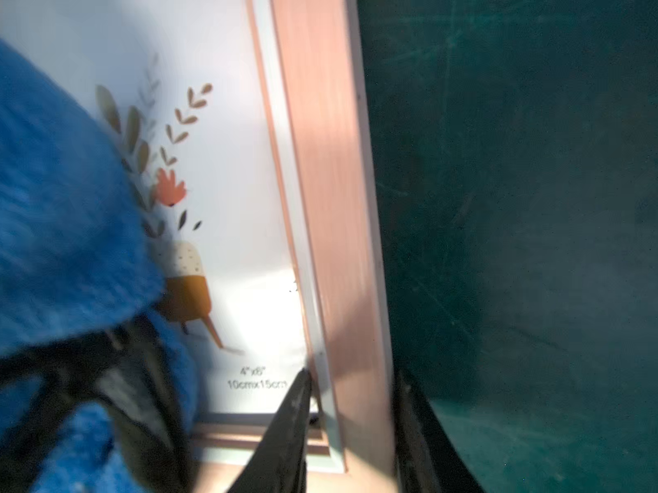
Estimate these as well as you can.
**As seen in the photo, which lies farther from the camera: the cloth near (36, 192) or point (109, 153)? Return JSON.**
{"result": "point (109, 153)"}

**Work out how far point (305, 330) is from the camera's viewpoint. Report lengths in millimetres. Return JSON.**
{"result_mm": 94}

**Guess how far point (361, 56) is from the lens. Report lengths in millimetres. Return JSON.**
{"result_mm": 75}

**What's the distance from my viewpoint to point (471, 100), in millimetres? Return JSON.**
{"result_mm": 73}

